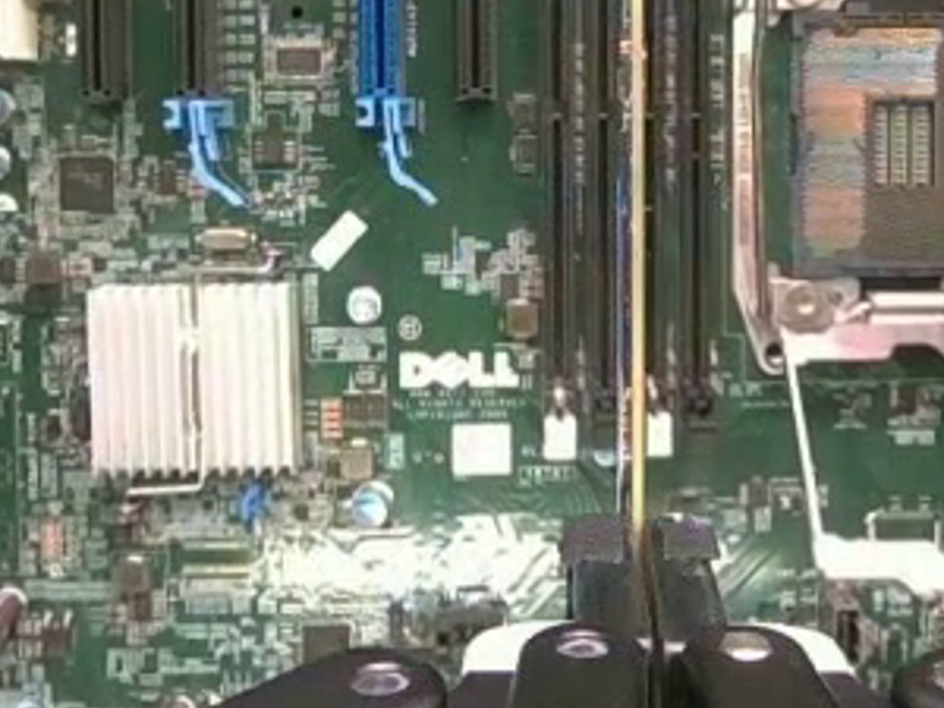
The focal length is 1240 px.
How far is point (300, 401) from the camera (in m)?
0.277
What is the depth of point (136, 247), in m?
0.277
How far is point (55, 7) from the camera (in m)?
0.274
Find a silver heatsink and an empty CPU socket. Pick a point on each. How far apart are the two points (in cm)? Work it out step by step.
Silver heatsink: pixel (193, 372), depth: about 27.2 cm
Empty CPU socket: pixel (898, 146), depth: about 27.9 cm
Offset in the image plane: about 16.4 cm
Depth offset = 27.9 - 27.2 = 0.7 cm
Total distance = sqrt(offset in the image plane^2 + depth offset^2) = sqrt(16.4^2 + 0.7^2) = 16.4 cm
